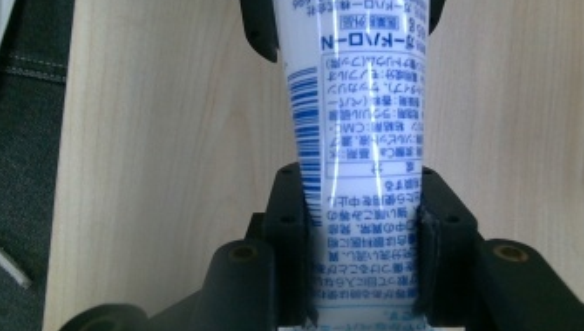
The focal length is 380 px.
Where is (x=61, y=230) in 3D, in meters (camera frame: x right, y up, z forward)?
(-0.095, -0.027, 0.164)

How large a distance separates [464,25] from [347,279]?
0.144m

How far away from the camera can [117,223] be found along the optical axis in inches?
6.48

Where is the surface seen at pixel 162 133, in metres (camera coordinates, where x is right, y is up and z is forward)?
(-0.054, 0.014, 0.165)

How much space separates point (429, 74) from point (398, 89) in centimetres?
11.4

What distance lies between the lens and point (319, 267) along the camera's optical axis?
0.248 feet

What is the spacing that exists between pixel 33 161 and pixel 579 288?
0.291 metres

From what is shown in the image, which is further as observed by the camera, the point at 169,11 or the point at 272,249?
the point at 169,11

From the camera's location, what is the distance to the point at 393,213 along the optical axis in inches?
2.75

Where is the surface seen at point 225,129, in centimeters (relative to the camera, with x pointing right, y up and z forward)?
(-2.8, 1.5, 16.5)

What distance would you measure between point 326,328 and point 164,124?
0.119 m

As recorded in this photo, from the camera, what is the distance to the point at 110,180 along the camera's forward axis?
0.540 ft

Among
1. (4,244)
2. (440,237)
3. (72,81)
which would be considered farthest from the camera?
(4,244)

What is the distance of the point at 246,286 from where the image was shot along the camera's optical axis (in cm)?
6.2

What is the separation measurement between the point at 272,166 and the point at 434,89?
0.264 feet

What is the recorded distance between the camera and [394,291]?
0.073m

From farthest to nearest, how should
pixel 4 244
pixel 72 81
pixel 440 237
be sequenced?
pixel 4 244 > pixel 72 81 > pixel 440 237

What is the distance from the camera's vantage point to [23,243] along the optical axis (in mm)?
218

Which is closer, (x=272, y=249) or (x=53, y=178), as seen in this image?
(x=272, y=249)

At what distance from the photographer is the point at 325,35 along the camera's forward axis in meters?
0.065

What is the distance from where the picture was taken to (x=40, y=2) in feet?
0.725

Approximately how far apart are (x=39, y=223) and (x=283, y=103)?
158mm
